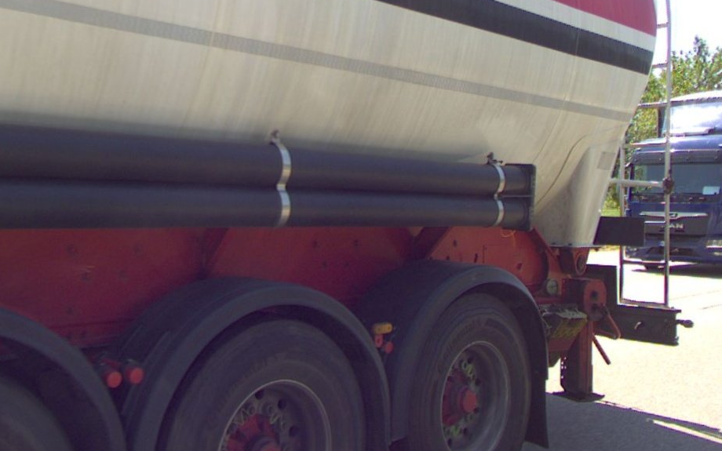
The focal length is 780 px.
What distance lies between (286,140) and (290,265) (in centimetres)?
60

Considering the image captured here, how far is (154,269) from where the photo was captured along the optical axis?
3.14 meters

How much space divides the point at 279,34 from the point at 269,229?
977 mm

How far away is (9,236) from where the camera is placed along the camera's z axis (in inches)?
99.9

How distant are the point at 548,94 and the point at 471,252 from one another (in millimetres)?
942

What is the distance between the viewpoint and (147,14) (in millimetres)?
2452

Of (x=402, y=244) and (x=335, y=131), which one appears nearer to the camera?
(x=335, y=131)

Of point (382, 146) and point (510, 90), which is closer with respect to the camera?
point (382, 146)

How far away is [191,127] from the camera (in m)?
2.97

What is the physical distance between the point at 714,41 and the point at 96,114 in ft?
162

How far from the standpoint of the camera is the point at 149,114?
110 inches

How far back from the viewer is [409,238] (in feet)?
14.4

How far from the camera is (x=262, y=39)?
9.20ft

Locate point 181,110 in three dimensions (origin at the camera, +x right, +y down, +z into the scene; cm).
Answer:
(-68, -42, 288)

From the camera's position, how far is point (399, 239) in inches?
169

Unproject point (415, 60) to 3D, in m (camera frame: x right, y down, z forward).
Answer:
(0.23, -0.70, 3.47)

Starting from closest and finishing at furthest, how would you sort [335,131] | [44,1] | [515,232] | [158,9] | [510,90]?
[44,1] < [158,9] < [335,131] < [510,90] < [515,232]

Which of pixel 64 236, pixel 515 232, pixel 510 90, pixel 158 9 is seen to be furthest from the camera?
pixel 515 232

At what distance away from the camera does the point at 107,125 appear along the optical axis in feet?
8.85

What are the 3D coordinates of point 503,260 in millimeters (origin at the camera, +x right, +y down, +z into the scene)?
(865, 205, 4992)

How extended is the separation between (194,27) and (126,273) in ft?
3.34

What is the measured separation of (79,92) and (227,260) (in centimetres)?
112

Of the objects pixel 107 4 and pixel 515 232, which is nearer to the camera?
pixel 107 4
